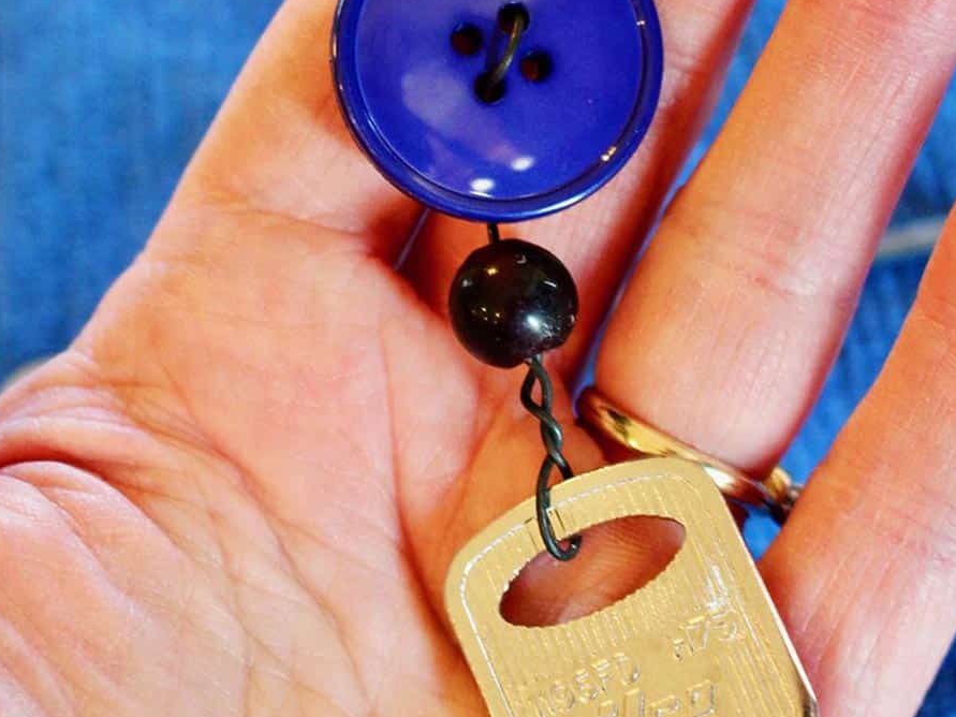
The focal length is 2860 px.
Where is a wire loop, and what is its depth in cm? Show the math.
Location: (552, 456)
Endpoints: (535, 357), (561, 559)
Apparent size = sqrt((561 - 535)^2 + (559 - 357)^2) = 204 px
Physical size: about 1.5 cm
Depth = focal length * physical size / apparent size = 2860 * 1.5 / 204 = 21.0 cm
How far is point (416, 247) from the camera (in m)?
0.236
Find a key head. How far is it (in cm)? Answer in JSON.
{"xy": [636, 663], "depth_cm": 21.5}
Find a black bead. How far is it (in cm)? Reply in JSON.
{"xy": [513, 302], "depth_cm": 21.6}
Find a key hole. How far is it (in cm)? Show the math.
Location: (593, 572)
Endpoints: (503, 617), (682, 528)
Apparent size = sqrt((682 - 503)^2 + (617 - 528)^2) = 200 px
Physical size: about 1.5 cm
Depth = focal length * physical size / apparent size = 2860 * 1.5 / 200 = 21.4 cm
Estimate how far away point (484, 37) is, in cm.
22.4
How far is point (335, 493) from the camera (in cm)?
22.3
